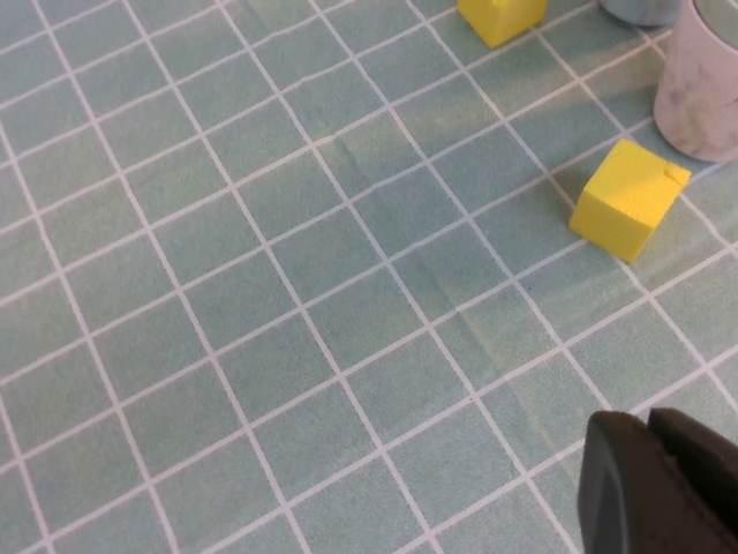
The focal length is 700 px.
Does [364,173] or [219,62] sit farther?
[219,62]

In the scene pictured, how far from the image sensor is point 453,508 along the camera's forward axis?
0.295 meters

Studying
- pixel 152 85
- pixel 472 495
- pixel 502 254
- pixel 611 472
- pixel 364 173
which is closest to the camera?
pixel 611 472

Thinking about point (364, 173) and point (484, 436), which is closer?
point (484, 436)

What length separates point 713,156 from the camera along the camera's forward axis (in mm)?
348

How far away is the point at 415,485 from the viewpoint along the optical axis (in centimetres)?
29.9

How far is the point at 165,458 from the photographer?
310mm

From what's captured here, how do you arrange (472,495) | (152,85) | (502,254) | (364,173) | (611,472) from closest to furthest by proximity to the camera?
1. (611,472)
2. (472,495)
3. (502,254)
4. (364,173)
5. (152,85)

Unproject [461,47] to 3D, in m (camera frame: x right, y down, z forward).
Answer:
(0.052, -0.136, 0.400)

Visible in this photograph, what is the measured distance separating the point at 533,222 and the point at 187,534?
0.215m

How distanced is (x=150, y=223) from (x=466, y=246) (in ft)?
0.530

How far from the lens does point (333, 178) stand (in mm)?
367

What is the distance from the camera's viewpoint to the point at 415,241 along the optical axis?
1.145 ft

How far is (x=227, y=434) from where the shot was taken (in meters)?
0.313

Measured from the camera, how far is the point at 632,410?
30.8 cm

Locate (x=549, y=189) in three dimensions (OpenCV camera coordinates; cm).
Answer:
(9.1, -4.9, 35.7)

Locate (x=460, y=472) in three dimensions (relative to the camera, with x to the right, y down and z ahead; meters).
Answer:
(0.038, 0.079, 0.301)

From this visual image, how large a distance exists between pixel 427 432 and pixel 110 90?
26.2 cm

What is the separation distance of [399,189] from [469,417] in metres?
0.123

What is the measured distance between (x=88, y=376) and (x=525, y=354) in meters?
0.202

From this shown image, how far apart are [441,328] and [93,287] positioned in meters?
0.171

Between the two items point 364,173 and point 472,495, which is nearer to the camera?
point 472,495

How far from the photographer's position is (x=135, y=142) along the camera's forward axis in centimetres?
38.4
